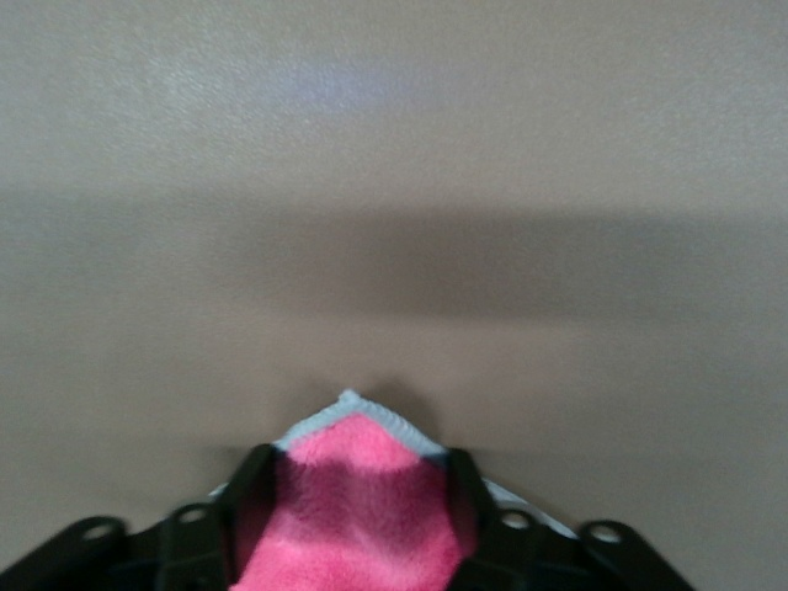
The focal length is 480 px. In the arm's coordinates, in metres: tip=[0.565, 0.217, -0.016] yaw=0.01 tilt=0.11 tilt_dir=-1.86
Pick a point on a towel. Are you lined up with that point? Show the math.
Towel: at (357, 493)
Going straight down, the gripper lands at: (365, 470)
Offset right in the picture: about 0.000 m
Offset up in the picture: about 0.009 m, ignoring height (the point only appears below the landing spot because of the viewpoint)
Picture right, in the arm's axes = (cos(yaw), sin(yaw)) = (cos(0.01), sin(0.01)) = (1.000, 0.010)
Picture up, in the arm's axes = (-sin(yaw), cos(yaw)) = (-0.010, 1.000)
Move = offset right * picture right + offset up * picture up = 0.000 * (1.000, 0.010) + 0.009 * (-0.010, 1.000) = (0.000, 0.009) m
New position = tip + move = (0.565, 0.217) + (0.000, 0.009) = (0.565, 0.226) m
Length of the move = sqrt(0.000^2 + 0.009^2) = 0.009 m
Lined up (within 0.02 m)? 0.009 < 0.02, so yes
